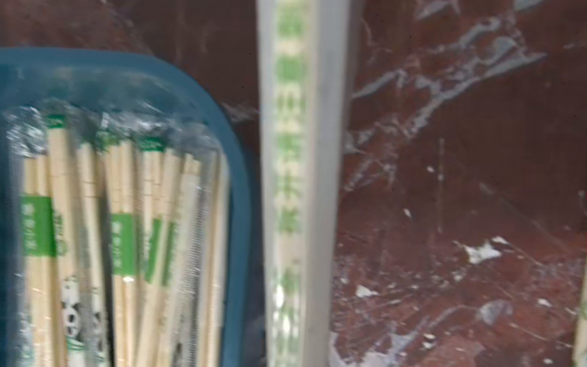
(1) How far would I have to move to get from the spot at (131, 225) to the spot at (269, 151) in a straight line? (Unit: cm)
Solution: 17.0 centimetres.
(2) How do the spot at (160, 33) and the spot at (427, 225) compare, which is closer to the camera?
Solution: The spot at (427, 225).
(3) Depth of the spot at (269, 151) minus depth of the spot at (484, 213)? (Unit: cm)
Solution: -12.6 centimetres.
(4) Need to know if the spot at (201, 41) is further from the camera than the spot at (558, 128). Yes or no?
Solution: Yes.
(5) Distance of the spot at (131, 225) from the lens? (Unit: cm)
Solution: 21.8 centimetres.
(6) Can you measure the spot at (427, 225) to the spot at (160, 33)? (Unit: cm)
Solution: 15.0 centimetres.
